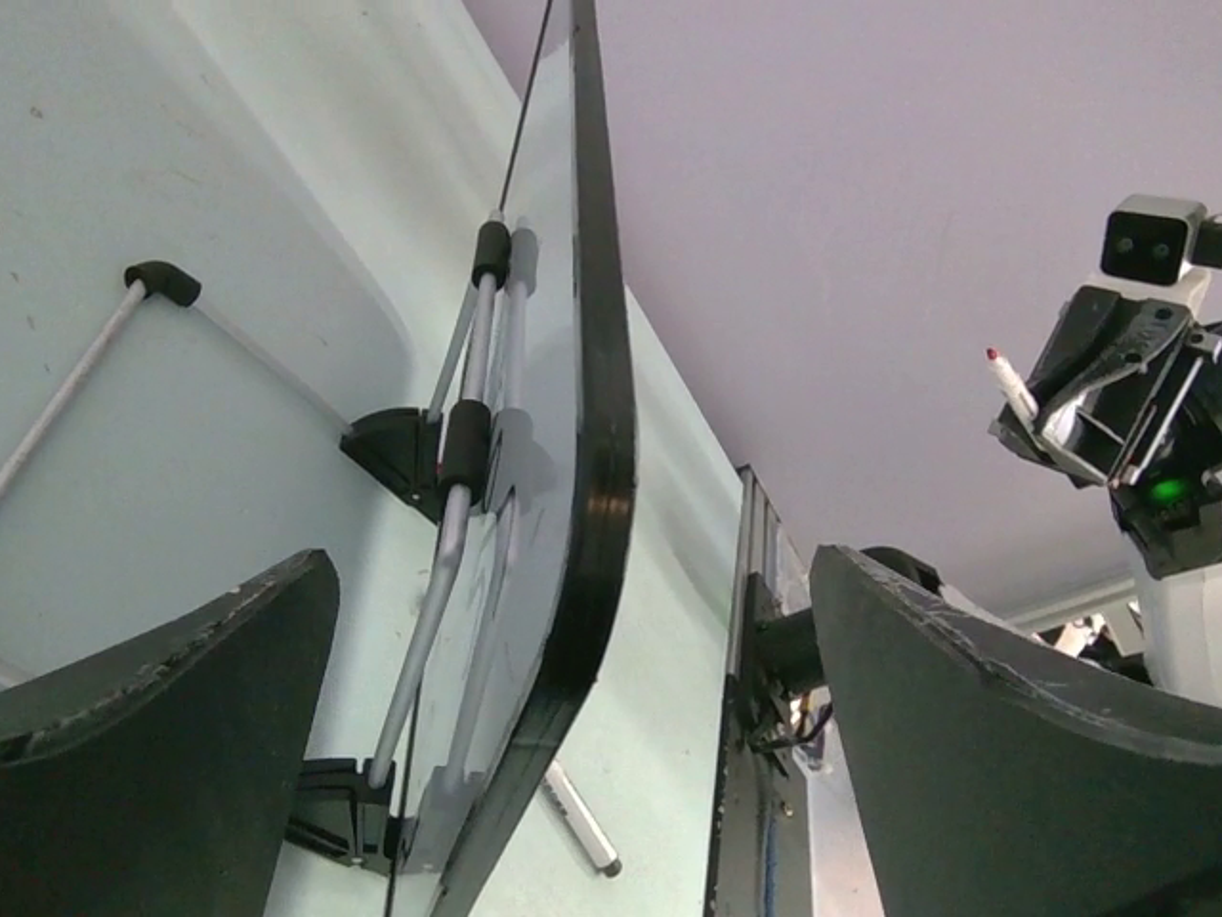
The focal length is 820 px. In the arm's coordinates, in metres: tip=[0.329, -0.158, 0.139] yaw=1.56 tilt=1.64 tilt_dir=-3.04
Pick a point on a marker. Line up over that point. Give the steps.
Marker: at (1007, 377)
Spot straight below the gripper: (121, 777)
Error right in the image: about 0.202 m
Error up in the image: about 0.203 m
Image right, in the arm's axes = (cos(yaw), sin(yaw)) = (cos(1.56), sin(1.56)) = (0.011, 1.000)
Image up, in the arm's axes = (-sin(yaw), cos(yaw)) = (-1.000, 0.011)
Move = error right * image right + error up * image up = 0.202 * (0.011, 1.000) + 0.203 * (-1.000, 0.011) = (-0.201, 0.204) m
Target = tip + move = (0.329, -0.158) + (-0.201, 0.204) = (0.128, 0.046) m
Length of the move = sqrt((-0.201)^2 + 0.204^2) = 0.286 m
Lined up to begin with (within 0.02 m)? 0.286 >= 0.02, so no
